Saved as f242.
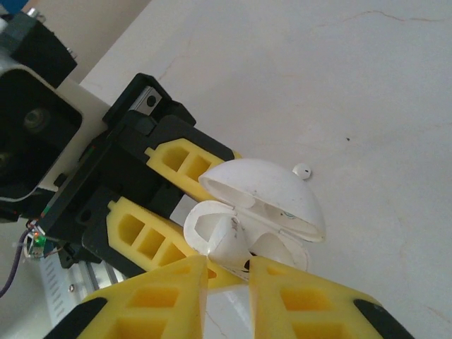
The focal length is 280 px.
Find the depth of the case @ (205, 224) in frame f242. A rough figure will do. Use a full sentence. The case @ (205, 224) in frame f242 appears at a camera distance of 10 cm.
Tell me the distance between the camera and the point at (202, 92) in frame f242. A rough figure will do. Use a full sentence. The point at (202, 92) in frame f242 is at a depth of 38 cm.
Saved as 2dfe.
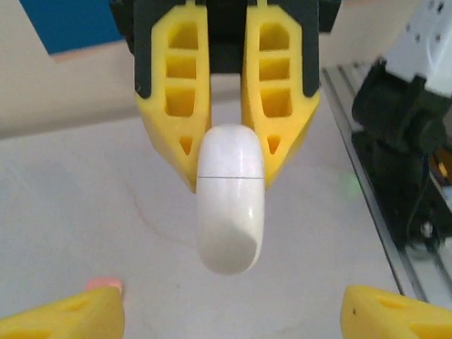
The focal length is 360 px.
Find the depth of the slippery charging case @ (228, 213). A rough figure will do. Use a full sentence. From the viewpoint of this photo, the slippery charging case @ (228, 213) is 10 cm away.
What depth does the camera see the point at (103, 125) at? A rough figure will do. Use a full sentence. From where the picture was taken, the point at (103, 125) is about 70 cm away.
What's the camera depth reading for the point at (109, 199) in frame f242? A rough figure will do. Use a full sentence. The estimated depth of the point at (109, 199) in frame f242 from the camera is 12 cm.
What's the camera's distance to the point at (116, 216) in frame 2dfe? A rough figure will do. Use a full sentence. The point at (116, 216) in frame 2dfe sits 51 cm from the camera.
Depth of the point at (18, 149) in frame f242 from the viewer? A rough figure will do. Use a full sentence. The camera sees the point at (18, 149) in frame f242 at a depth of 9 cm.
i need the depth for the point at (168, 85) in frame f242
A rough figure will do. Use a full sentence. The distance from the camera to the point at (168, 85) in frame f242 is 42 cm.
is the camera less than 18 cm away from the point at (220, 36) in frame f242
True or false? False
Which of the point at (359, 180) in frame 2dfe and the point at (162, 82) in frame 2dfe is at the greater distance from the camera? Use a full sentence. Of the point at (359, 180) in frame 2dfe and the point at (162, 82) in frame 2dfe, the camera is farther from the point at (359, 180) in frame 2dfe.
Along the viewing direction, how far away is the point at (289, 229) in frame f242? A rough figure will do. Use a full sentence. The point at (289, 229) in frame f242 lies at roughly 10 cm from the camera.
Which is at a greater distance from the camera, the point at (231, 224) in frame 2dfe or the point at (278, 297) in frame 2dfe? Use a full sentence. Of the point at (231, 224) in frame 2dfe and the point at (278, 297) in frame 2dfe, the camera is farther from the point at (278, 297) in frame 2dfe.
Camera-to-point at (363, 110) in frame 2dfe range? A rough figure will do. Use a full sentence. The point at (363, 110) in frame 2dfe is at a depth of 38 cm.
